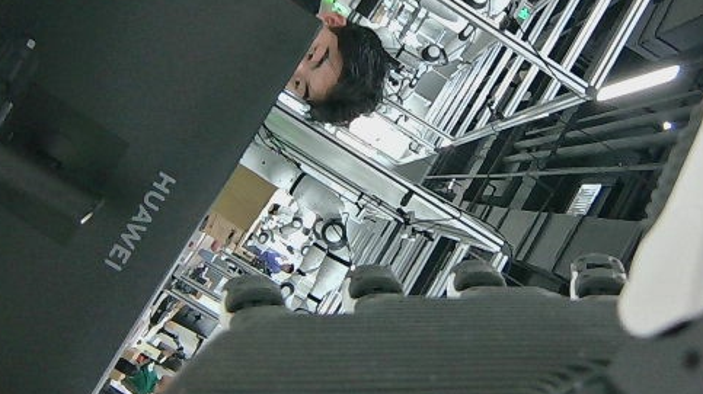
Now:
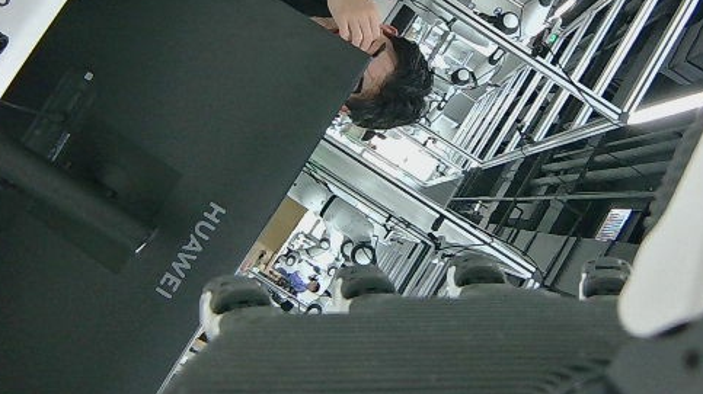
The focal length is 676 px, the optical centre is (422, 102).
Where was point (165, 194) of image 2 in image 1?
[112, 164]
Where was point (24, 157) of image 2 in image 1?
out of view
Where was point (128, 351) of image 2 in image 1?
[78, 324]
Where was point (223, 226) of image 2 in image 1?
[173, 195]
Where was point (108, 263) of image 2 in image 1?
[55, 236]
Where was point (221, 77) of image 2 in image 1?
[170, 44]
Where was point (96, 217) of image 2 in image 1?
[38, 187]
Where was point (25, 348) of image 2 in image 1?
out of view
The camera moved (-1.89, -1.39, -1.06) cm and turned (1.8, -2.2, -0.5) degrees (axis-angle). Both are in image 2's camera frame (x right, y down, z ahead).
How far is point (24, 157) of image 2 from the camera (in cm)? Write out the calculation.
In image 1: out of view, so can't triangulate
Depth by eye ~ 61.3 cm
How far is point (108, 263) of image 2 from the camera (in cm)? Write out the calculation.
In image 1: (55, 236)
Lens distortion: small
Without the rotation = (55, 236) rotated by (-1.8, 2.2, 0.5) degrees = (84, 252)
Disparity in x = 84 - 108 = -24 px
Pixels from centre = 84 - 422 = -338 px
Depth = (focal length * move right - pixels from centre * move ahead) / disparity = (676 * (-1.89) - (-338) * (-1.06)) / (-24) = (-1277.64 - 358.28) / (-24) = -1635.92 / (-24) = 68.2 cm
